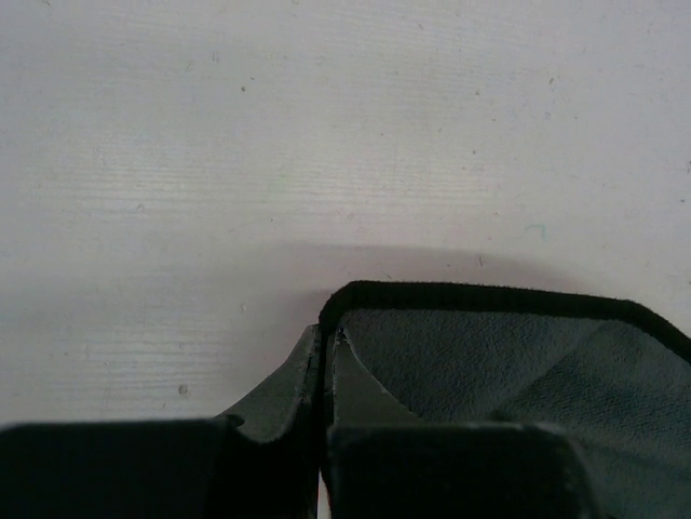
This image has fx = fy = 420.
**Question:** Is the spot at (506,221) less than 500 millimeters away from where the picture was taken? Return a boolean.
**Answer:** True

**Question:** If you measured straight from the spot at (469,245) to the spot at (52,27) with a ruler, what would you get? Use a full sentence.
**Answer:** The 3D distance between the spot at (469,245) and the spot at (52,27) comes to 216 millimeters.

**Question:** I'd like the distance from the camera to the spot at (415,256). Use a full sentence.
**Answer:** From the look of it, the spot at (415,256) is 214 millimeters from the camera.

